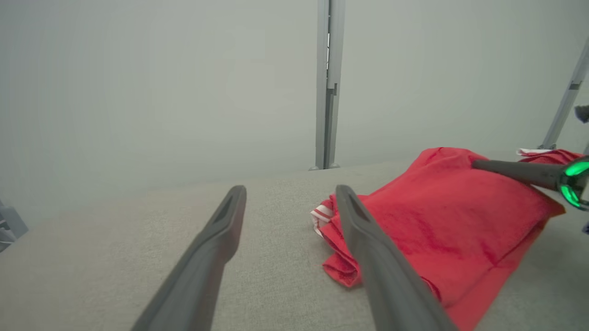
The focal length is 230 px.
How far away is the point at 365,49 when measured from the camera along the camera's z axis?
0.637m

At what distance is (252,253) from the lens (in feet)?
0.839

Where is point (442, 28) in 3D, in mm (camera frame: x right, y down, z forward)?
(438, -438, 646)

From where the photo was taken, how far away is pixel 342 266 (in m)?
0.222

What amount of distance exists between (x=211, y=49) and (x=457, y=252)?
0.635 meters

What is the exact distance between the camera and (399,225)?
0.227m

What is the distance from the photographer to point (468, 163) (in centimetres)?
26.4

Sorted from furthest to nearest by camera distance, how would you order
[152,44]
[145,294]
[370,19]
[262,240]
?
[370,19] → [152,44] → [262,240] → [145,294]

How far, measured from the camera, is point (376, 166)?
0.453 metres

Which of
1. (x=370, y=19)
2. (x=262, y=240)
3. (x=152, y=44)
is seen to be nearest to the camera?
(x=262, y=240)

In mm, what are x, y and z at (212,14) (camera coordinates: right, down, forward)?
(-195, -386, 523)

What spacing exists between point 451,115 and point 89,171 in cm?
115.1

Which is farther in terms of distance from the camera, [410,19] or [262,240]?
[410,19]

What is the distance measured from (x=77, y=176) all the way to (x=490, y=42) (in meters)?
1.312

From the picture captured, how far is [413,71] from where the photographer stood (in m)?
0.686

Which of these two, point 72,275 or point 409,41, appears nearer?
point 72,275

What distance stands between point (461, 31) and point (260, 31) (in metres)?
0.606

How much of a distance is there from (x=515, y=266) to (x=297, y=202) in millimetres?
260

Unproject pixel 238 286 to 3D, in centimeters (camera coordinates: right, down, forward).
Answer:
(-5.6, 10.9, 21.9)

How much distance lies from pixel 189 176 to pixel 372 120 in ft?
1.970

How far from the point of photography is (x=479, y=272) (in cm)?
20.5

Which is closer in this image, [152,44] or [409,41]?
[152,44]

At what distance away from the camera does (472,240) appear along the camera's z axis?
0.710 feet
